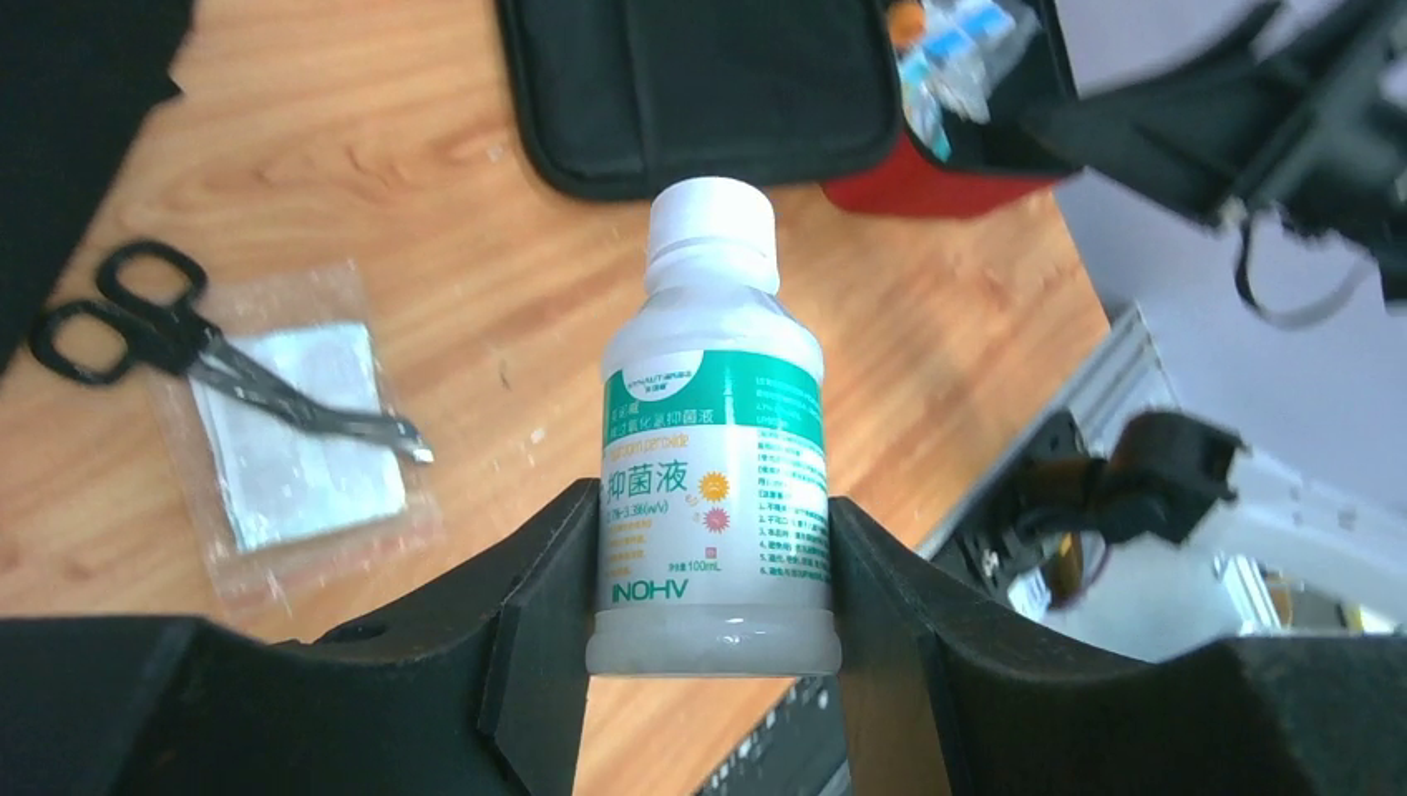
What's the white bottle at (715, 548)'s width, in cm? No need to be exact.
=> 4
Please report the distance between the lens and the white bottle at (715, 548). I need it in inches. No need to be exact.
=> 4
